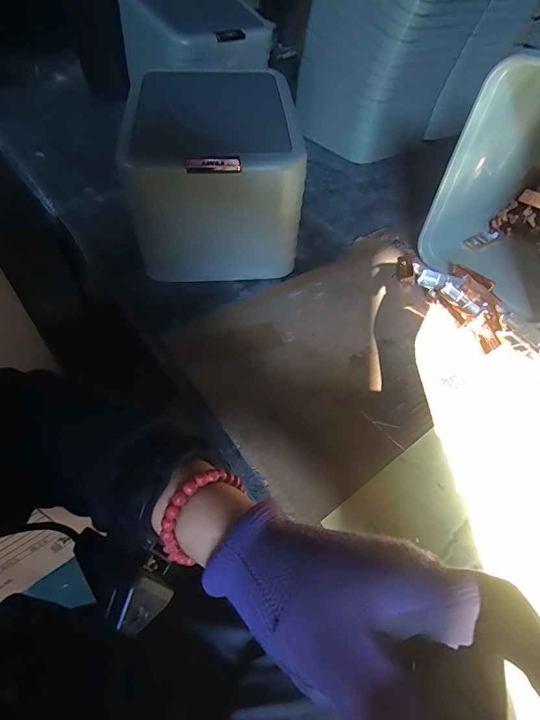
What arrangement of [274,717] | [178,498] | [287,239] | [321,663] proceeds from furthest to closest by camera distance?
[287,239]
[274,717]
[178,498]
[321,663]

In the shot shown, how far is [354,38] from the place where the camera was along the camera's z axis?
727mm

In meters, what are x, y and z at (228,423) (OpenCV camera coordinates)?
(-0.043, 0.065, 0.391)

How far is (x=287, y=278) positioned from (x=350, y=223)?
197 millimetres

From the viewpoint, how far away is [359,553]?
0.578ft

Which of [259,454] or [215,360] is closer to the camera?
[259,454]

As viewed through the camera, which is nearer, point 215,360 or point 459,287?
point 215,360

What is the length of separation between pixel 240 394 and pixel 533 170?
0.571 m

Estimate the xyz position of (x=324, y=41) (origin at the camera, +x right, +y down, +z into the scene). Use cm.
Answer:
(10.7, -62.7, 75.4)

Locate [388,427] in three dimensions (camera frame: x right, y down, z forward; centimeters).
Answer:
(12.1, 7.0, 39.3)

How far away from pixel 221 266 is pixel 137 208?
0.127 m

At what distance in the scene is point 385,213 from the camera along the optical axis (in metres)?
0.678

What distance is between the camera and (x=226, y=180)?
425 mm

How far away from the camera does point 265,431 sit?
39.0cm

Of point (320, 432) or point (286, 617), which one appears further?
point (320, 432)

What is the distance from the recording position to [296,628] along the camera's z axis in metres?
0.155

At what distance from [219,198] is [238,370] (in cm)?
20.2

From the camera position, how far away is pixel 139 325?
47.5 centimetres

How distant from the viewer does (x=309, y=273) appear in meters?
0.559

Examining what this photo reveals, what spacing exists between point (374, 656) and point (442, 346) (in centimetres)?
38.5

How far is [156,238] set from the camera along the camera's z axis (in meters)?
0.511

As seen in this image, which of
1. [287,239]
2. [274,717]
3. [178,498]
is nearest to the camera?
[178,498]

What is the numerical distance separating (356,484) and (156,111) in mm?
524
